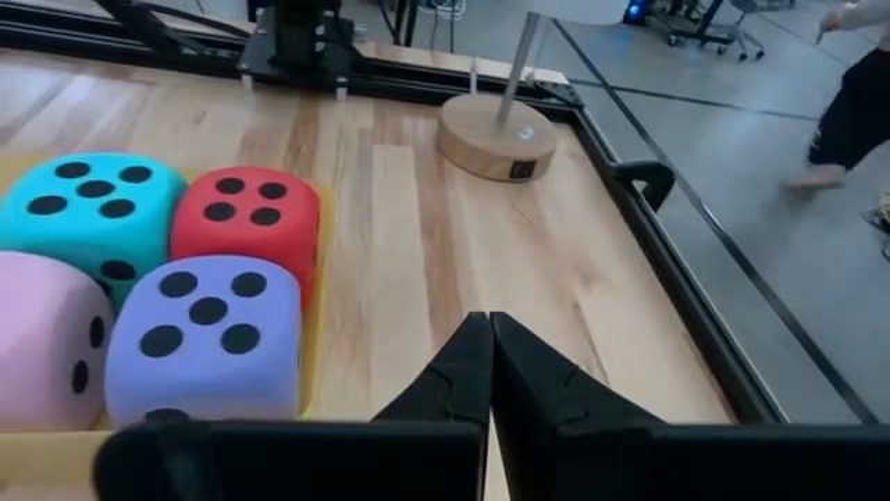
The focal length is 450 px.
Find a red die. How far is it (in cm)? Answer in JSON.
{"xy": [248, 209], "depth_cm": 26.9}
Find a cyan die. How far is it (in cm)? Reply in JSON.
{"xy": [88, 208], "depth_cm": 24.6}
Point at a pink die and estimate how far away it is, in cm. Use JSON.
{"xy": [57, 319], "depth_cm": 20.2}
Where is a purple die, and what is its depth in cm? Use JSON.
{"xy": [205, 336], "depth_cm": 20.6}
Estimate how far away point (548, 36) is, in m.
3.65
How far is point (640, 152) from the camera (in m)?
2.52
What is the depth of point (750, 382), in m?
0.34
